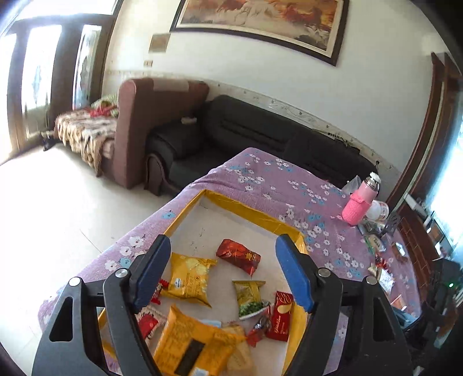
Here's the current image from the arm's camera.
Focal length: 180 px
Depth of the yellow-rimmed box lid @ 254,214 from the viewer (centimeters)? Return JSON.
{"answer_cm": 34.5}
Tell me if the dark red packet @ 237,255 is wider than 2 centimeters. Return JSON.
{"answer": true}
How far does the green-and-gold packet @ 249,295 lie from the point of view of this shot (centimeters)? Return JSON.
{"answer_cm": 21.8}
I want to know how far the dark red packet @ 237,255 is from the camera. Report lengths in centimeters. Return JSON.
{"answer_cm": 25.6}
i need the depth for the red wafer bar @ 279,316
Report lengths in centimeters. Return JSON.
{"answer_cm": 20.4}
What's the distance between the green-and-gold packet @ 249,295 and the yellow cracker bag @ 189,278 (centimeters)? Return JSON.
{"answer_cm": 8.8}
